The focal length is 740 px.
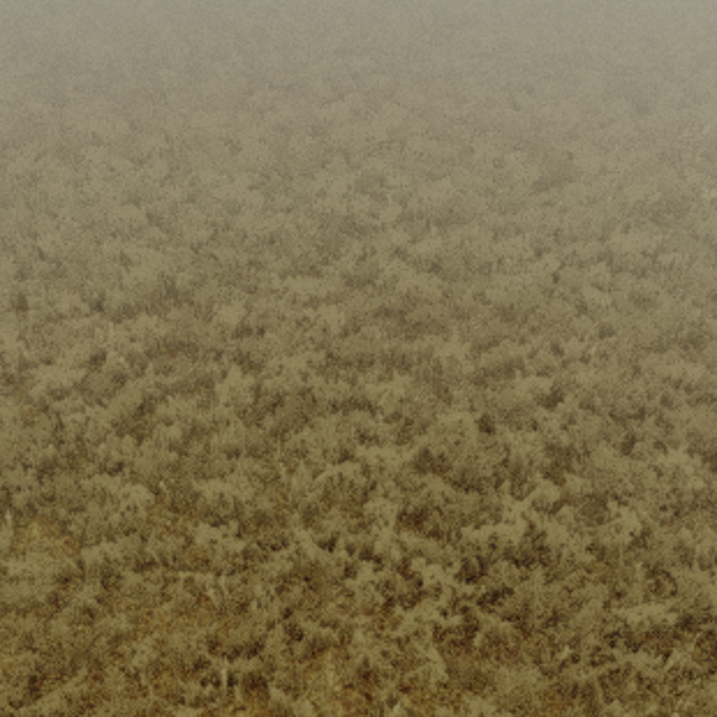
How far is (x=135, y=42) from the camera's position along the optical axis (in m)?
23.3

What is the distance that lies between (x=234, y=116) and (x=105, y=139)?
3.44 metres

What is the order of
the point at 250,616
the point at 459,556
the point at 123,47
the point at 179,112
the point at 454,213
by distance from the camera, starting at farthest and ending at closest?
1. the point at 123,47
2. the point at 179,112
3. the point at 454,213
4. the point at 459,556
5. the point at 250,616

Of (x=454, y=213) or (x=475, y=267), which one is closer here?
(x=475, y=267)

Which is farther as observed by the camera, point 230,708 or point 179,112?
point 179,112

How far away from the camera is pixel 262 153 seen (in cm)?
1625

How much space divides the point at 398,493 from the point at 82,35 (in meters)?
22.4

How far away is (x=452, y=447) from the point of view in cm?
858

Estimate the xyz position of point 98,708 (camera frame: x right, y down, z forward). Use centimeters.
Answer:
(-224, 302, 594)

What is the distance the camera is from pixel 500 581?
7182 mm

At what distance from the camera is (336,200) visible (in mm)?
13848

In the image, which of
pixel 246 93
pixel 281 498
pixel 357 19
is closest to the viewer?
pixel 281 498

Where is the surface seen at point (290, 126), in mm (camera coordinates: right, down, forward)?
(-1642, -5276, 18005)

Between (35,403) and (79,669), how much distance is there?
4303mm

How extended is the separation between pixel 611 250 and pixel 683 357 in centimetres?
303

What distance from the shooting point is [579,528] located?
25.9 feet

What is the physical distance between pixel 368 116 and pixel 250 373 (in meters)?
10.4

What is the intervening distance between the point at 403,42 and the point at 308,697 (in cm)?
2199

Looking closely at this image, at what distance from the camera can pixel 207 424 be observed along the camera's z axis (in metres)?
9.11

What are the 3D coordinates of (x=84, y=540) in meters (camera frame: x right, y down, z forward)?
(-2.96, 1.98, 7.66)

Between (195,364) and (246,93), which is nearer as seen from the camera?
(195,364)

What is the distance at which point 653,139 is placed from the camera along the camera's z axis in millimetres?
17993

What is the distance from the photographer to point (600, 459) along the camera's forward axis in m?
8.30
